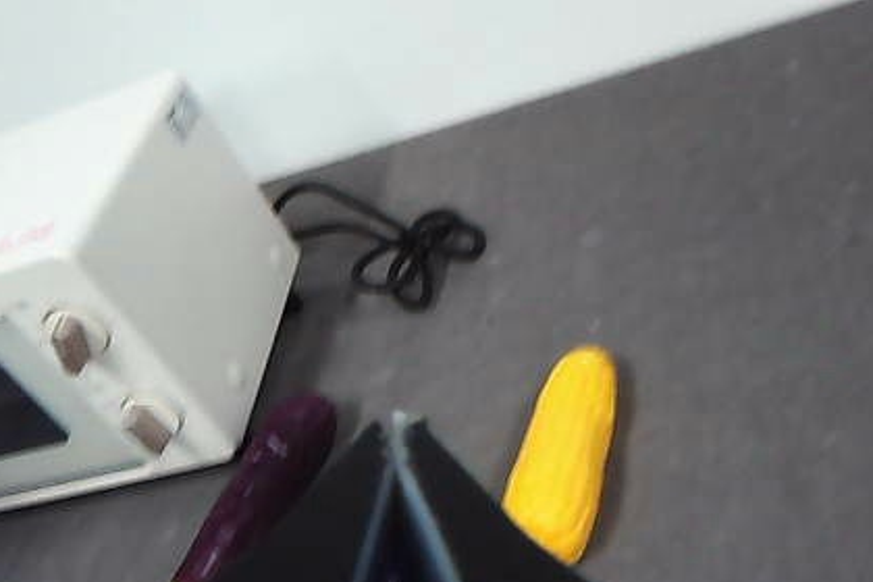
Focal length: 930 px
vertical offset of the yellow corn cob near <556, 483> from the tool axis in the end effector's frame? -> down by 7.5 in
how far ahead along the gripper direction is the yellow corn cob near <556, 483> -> 10.5 in
